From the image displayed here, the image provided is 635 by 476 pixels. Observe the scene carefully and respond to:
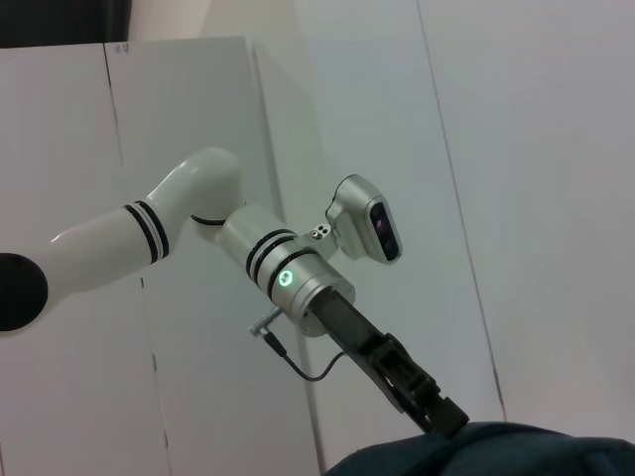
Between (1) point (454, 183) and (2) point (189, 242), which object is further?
(2) point (189, 242)

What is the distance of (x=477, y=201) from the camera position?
2.414 feet

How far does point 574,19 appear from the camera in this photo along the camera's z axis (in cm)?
56.5

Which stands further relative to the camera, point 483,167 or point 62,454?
point 62,454

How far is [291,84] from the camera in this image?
1.233 meters

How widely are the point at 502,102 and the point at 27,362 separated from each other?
1.117m

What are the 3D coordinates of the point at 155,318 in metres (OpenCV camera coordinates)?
(-0.376, 0.175, 1.343)

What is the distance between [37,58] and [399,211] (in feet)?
3.104

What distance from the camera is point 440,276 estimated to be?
2.729ft

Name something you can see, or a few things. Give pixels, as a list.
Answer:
- bag (496, 451)

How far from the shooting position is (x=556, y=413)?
0.663 m

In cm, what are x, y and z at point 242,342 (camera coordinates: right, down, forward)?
(-18.6, 23.4, 136.9)

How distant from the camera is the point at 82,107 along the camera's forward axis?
135.7 centimetres

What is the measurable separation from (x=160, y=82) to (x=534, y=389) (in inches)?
42.28

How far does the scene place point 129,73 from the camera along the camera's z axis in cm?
138.1

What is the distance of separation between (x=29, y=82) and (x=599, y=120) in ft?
4.007

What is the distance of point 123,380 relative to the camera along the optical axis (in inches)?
52.22
